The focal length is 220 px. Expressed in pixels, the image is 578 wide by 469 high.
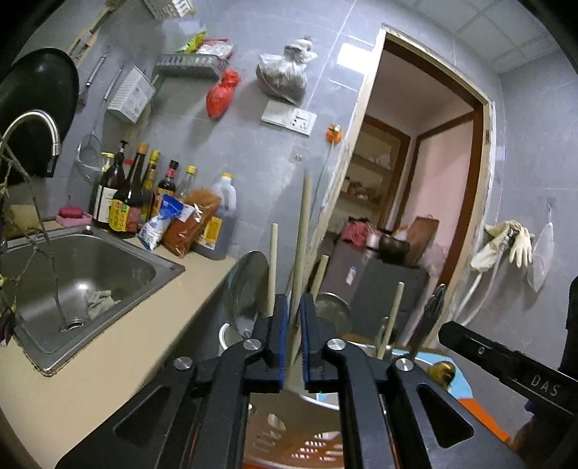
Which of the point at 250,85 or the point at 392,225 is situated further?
the point at 392,225

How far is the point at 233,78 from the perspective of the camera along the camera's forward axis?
0.609m

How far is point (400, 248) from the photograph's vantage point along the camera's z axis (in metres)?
1.287

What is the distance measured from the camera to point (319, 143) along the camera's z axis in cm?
70.1

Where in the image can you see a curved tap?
[56, 137]

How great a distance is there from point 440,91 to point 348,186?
1284 millimetres

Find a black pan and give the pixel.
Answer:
(38, 104)

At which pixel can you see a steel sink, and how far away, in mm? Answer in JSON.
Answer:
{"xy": [119, 263], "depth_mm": 441}

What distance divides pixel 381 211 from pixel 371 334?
124.3 centimetres

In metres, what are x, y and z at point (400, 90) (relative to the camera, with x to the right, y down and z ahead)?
(0.990, -1.312, 1.509)

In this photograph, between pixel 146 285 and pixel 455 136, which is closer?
pixel 146 285

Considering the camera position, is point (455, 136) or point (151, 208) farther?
point (455, 136)

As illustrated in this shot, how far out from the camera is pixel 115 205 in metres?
0.469

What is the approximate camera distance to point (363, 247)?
1619 mm

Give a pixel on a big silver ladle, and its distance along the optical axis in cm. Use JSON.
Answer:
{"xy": [246, 285], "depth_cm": 13.1}

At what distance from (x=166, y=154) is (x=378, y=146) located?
6.683ft

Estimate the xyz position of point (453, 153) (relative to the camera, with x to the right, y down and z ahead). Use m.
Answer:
(1.197, -0.613, 1.220)

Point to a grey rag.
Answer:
(100, 298)

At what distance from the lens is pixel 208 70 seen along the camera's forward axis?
56.7 cm

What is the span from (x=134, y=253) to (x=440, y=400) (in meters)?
0.589

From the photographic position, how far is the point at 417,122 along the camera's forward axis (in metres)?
1.839

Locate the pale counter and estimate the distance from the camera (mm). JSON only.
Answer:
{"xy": [119, 347], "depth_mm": 182}

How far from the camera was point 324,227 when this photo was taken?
0.753 m
